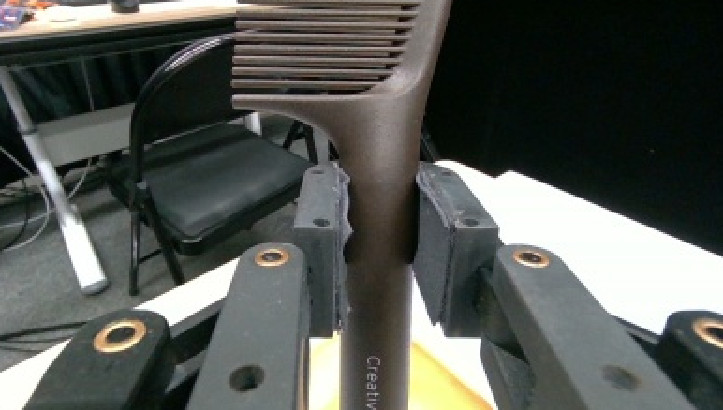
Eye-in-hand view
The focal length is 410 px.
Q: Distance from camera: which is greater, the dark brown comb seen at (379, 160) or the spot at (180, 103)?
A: spot at (180, 103)
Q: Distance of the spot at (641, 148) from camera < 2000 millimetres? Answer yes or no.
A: yes
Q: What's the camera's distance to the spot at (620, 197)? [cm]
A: 104.8
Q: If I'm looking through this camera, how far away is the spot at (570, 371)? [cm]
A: 5.1
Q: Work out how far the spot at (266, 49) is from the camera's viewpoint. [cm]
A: 9.4
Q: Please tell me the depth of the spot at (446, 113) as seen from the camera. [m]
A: 1.447
